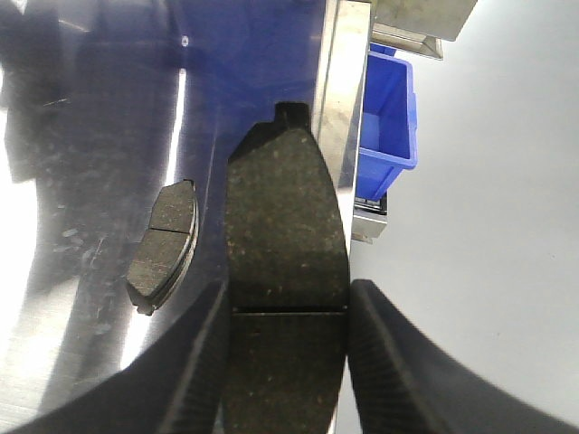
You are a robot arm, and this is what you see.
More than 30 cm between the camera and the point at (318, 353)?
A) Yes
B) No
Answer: B)
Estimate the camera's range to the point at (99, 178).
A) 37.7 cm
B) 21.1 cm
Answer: A)
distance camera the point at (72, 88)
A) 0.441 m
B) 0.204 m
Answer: A)
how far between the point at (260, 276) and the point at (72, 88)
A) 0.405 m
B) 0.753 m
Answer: A)
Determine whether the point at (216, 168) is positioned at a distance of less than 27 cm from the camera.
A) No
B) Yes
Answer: A)
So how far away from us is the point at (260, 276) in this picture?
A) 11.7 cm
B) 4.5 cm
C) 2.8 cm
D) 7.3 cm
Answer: A)
